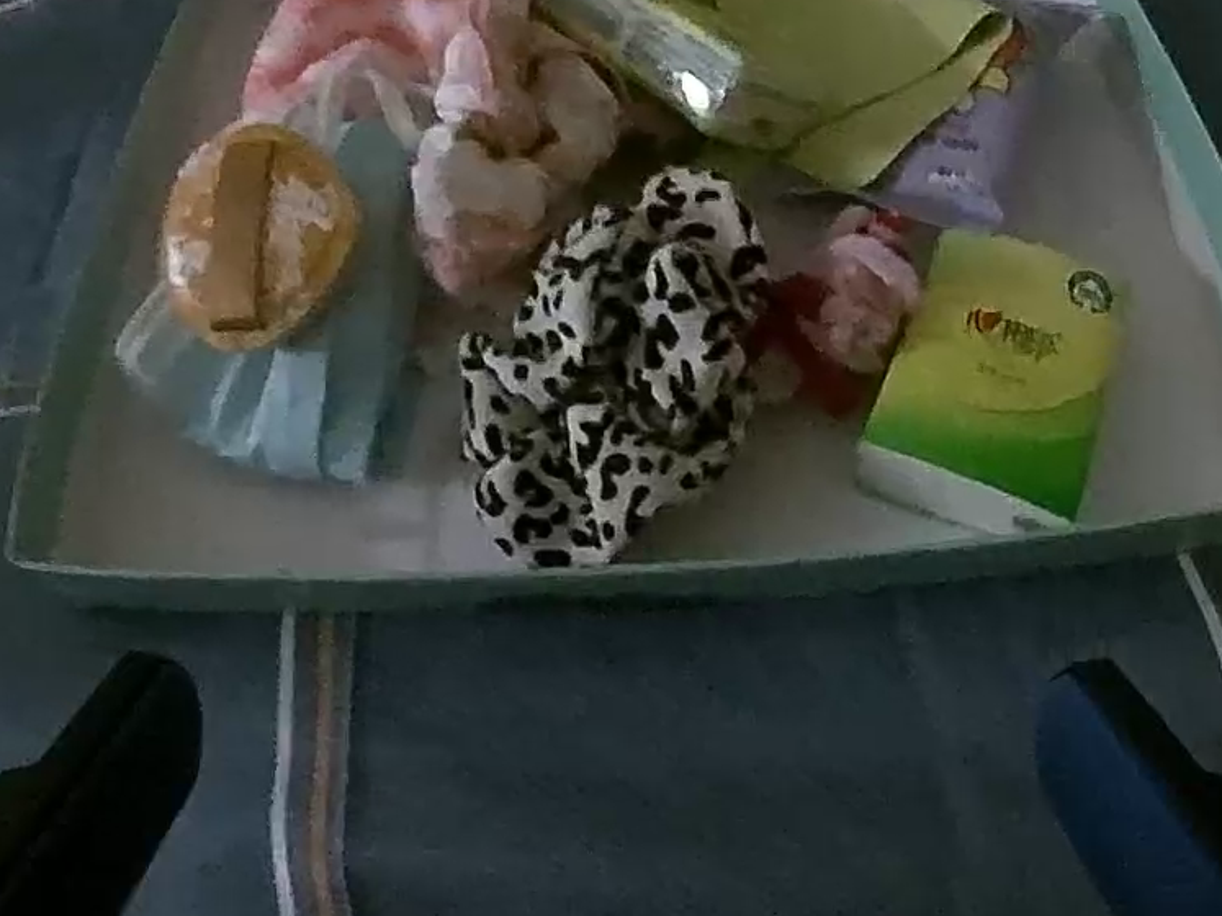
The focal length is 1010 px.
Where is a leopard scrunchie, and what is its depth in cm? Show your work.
Position in the image: (615, 359)
Opposite edges: (474, 481), (769, 259)
Apparent span = √((769 - 474)² + (481 - 259)²) = 369 px
Real span ≈ 7.7 cm
Depth = focal length × real span / apparent span = 1010 × 7.7 / 369 = 21.1 cm
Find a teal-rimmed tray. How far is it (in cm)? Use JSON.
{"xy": [1213, 179], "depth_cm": 21.7}
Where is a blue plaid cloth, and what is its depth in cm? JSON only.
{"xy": [640, 848], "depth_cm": 17.7}
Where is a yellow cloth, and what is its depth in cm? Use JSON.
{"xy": [835, 46], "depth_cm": 26.6}
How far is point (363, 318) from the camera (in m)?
0.225
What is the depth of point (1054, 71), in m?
0.271
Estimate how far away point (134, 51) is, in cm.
34.4
